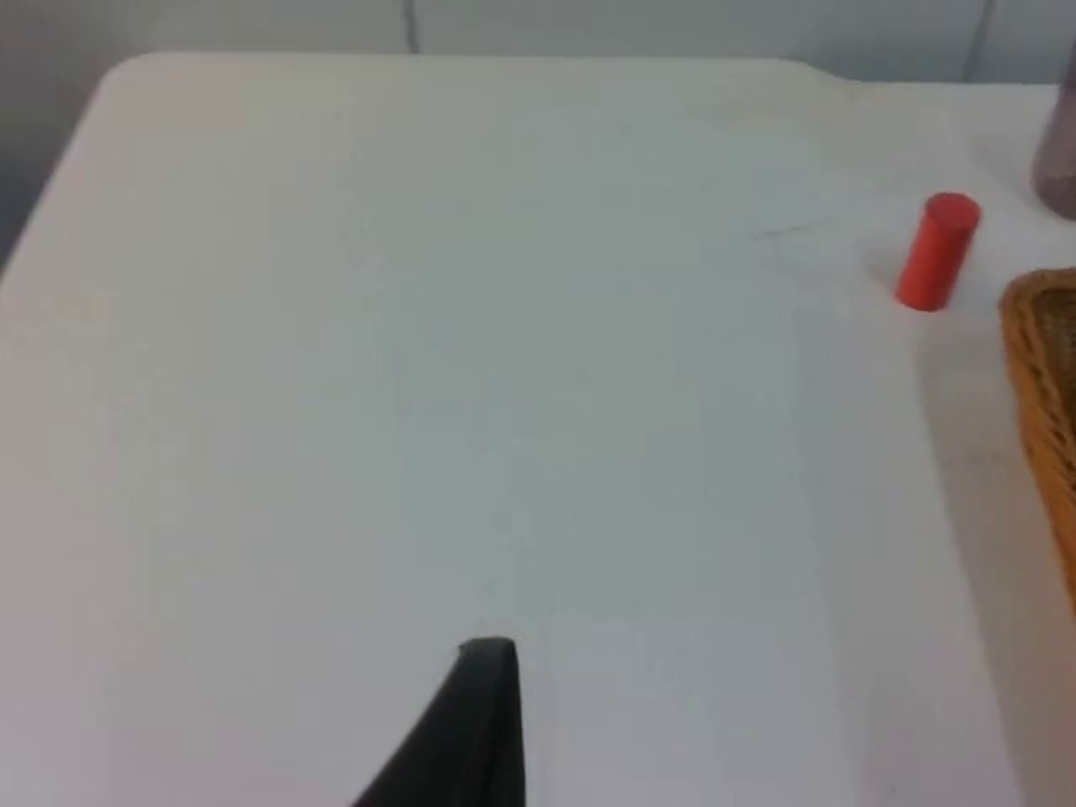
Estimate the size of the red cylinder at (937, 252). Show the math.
Actual span ~ 6.6 cm
Edges: (918, 309), (958, 193)
Apparent span = sqrt((958 - 918)**2 + (309 - 193)**2) = 123 px
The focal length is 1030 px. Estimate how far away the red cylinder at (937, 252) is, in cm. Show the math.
Distance = focal length * actual span / apparent span = 1030 * 6.6 / 123 = 55.3 cm
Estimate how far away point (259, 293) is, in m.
0.597
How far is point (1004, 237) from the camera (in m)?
0.635
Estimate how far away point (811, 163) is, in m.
0.688
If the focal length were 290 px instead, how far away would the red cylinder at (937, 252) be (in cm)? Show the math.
Distance = focal length * actual span / apparent span = 290 * 6.6 / 123 = 15.6 cm
